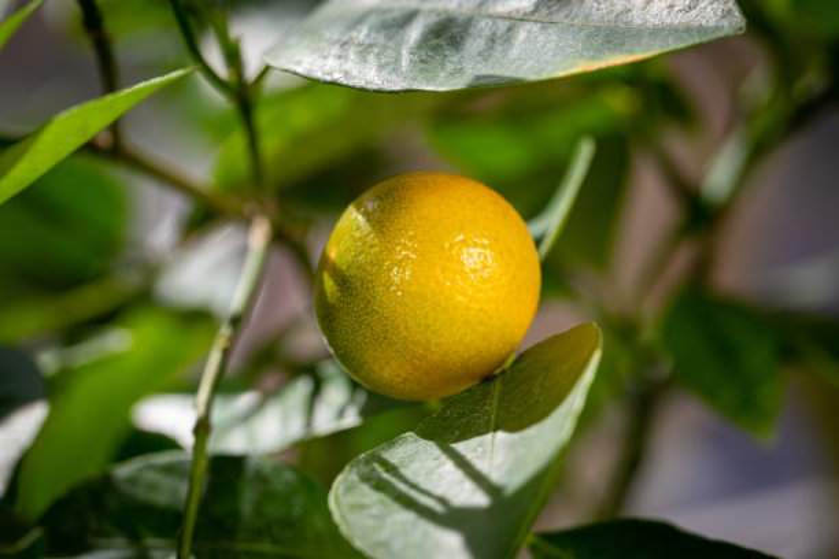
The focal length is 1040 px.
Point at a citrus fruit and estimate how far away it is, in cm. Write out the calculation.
Position in the image: (425, 285)
Edge pixels: (354, 376), (499, 195)
Span in the image = sqrt((499 - 354)^2 + (376 - 195)^2) = 232 px
Actual span: about 3.3 cm
Distance = focal length * actual span / span in the image = 1040 * 3.3 / 232 = 14.8 cm
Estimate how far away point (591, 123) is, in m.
0.260
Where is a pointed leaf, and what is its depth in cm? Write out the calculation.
Position in the image: (104, 400)
Edge pixels: (17, 507), (178, 315)
Span in the image = sqrt((178 - 17)^2 + (507 - 315)^2) = 251 px
Actual span: about 5.4 cm
Distance = focal length * actual span / span in the image = 1040 * 5.4 / 251 = 22.4 cm
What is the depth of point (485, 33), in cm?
13.8
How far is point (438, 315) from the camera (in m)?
0.146
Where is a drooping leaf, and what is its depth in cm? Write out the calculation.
Position in the image: (269, 413)
Edge pixels: (143, 426), (403, 404)
Span in the image = sqrt((403 - 143)^2 + (426 - 404)^2) = 261 px
Actual span: about 4.7 cm
Distance = focal length * actual span / span in the image = 1040 * 4.7 / 261 = 18.7 cm
